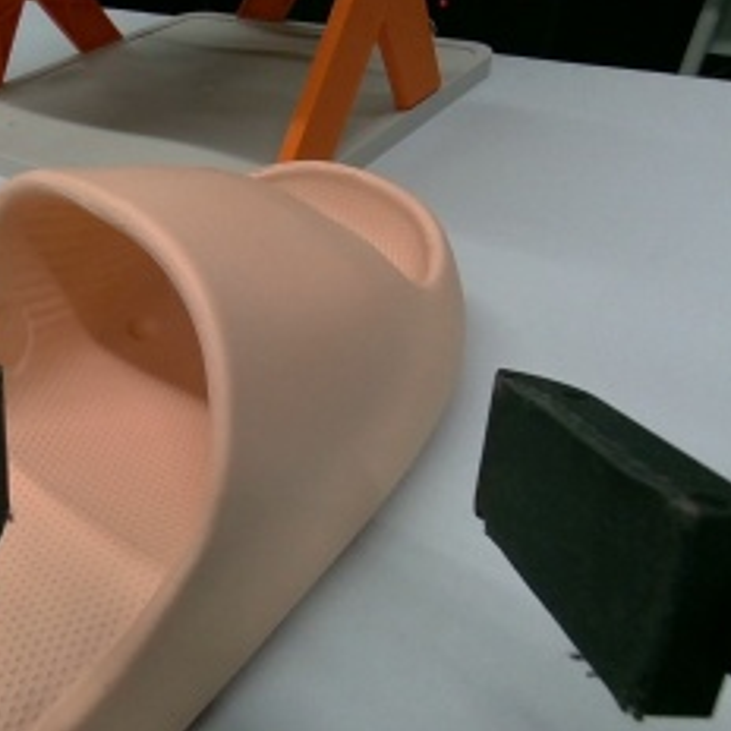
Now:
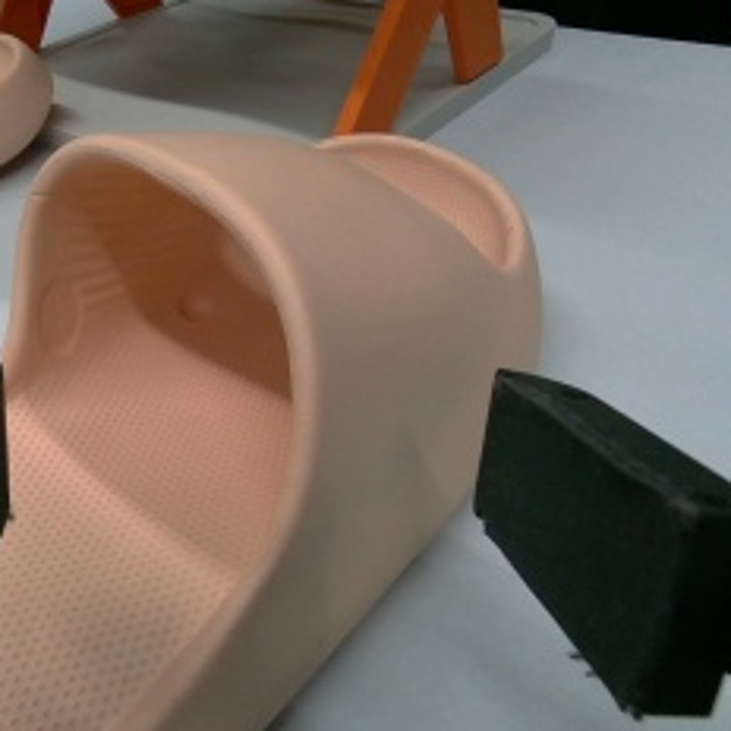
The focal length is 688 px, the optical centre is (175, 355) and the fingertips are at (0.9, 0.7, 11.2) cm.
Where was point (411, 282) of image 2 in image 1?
[326, 299]
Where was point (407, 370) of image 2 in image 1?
[323, 380]
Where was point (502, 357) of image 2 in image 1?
[422, 366]
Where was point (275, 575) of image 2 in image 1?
[201, 567]
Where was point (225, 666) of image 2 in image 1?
[157, 652]
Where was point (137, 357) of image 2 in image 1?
[86, 376]
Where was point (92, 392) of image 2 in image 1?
[43, 409]
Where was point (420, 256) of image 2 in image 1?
[339, 276]
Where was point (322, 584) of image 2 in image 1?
[252, 574]
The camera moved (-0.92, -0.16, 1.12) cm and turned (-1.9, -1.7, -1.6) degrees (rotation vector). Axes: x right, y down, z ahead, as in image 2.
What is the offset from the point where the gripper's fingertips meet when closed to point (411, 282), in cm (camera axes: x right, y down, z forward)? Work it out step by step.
Match in image 1: (326, 299)
Lens distortion: small
With the camera's turn undone = (326, 299) rotated by (1.9, 1.7, 1.6) degrees = (350, 280)
Parallax in x = 350 - 411 = -61 px
Pixels from centre = 350 - 175 = 175 px
Depth = (focal length × move right - pixels from centre × move ahead) / parallax = (688 × (-0.92) - 175 × 1.12) / (-61) = (-632.96 - 196) / (-61) = -828.96 / (-61) = 13.6 cm
Right of the camera = (x - centre x) × depth / focal length = (411 - 175) × 13.6 / 688 = 4.7 cm
Down from the camera = (y - centre y) × depth / focal length = (282 - 355) × 13.6 / 688 = -1.4 cm
From the fingertips = (right, down, depth) - fingertips = (4.7, -1.4, 13.6) - (0.9, 0.7, 11.2) = (3.8, -2.1, 2.4) cm
Between the fingers? no
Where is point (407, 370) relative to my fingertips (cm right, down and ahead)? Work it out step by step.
Match in image 1: (323, 380)
Lens distortion: small
With the camera's turn undone = (323, 380) rotated by (1.9, 1.7, 1.6) degrees = (344, 362)
Parallax in x = 344 - 407 = -63 px
Pixels from centre = 344 - 175 = 169 px
Depth = (focal length × move right - pixels from centre × move ahead) / parallax = (688 × (-0.92) - 169 × 1.12) / (-63) = (-632.96 - 189.28) / (-63) = -822.24 / (-63) = 13.1 cm
Right of the camera = (x - centre x) × depth / focal length = (407 - 175) × 13.1 / 688 = 4.4 cm
Down from the camera = (y - centre y) × depth / focal length = (370 - 355) × 13.1 / 688 = 0.3 cm
From the fingertips = (right, down, depth) - fingertips = (4.4, 0.3, 13.1) - (0.9, 0.7, 11.2) = (3.5, -0.4, 1.9) cm
Between the fingers? no
